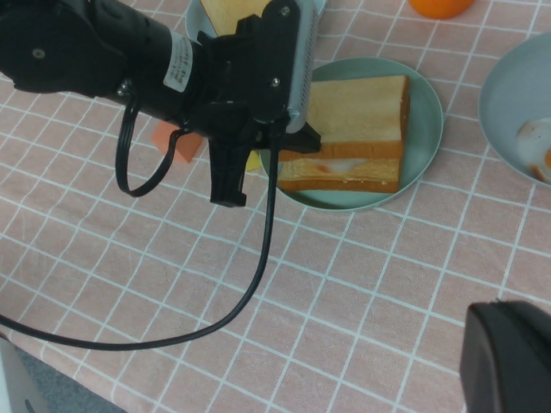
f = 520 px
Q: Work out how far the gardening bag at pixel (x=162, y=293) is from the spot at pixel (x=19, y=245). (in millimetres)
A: I don't see the gardening bag anywhere in the frame.
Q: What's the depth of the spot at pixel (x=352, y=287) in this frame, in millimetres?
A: 459 mm.
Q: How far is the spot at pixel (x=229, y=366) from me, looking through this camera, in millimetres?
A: 459 mm.
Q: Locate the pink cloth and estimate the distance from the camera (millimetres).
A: (x=373, y=298), 448 mm
